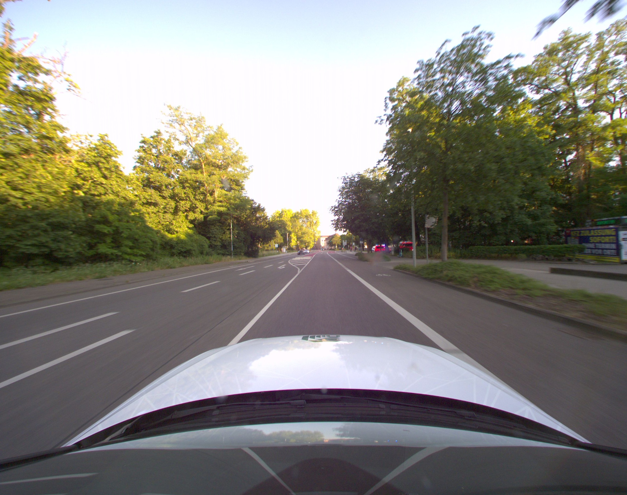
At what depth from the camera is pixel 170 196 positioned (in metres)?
32.2

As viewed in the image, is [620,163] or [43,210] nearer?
[43,210]

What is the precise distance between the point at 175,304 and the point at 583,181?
130ft

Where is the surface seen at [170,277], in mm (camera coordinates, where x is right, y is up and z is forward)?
(-10083, -2096, 16041)

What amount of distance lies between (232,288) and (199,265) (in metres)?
19.0

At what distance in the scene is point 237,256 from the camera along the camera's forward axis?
39.2 metres

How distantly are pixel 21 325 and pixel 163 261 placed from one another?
1789 centimetres

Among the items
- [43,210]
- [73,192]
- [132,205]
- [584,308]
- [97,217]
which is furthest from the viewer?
[132,205]

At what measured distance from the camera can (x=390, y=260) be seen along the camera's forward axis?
80.5ft

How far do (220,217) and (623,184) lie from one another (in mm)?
46414

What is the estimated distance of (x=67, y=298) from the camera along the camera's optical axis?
918cm

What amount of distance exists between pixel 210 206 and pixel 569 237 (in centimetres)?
4168

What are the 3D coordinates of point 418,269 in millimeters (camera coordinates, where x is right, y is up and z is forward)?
(5372, -1215, 12563)

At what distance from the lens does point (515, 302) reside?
19.8 ft

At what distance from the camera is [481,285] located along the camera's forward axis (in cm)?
802

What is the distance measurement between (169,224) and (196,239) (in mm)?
5149

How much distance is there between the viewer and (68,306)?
743 centimetres

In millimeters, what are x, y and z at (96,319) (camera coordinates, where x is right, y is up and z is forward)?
(-5282, -1734, 5608)

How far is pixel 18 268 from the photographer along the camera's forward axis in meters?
13.1

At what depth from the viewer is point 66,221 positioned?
44.7 feet

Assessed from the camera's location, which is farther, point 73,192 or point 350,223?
point 350,223

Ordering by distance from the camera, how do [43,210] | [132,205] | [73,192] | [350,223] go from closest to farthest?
[43,210]
[73,192]
[132,205]
[350,223]
